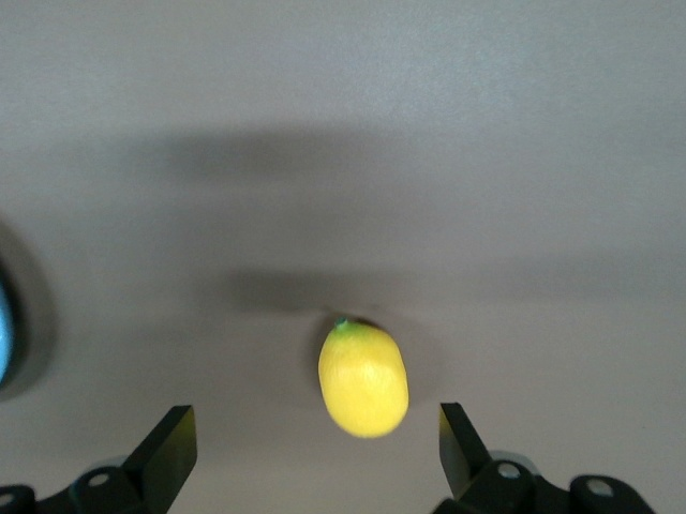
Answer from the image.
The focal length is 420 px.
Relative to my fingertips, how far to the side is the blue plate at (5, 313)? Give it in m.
Left 0.238 m.

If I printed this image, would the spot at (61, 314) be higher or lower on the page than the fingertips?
Higher.

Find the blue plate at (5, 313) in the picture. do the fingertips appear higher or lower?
Lower.

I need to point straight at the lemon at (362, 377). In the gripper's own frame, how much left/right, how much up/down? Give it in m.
Right 0.023 m / down 0.029 m.

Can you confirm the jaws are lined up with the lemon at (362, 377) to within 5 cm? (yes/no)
Yes.

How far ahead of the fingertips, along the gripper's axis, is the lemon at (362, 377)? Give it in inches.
4.0 in.

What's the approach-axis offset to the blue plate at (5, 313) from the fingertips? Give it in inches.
5.6 in.

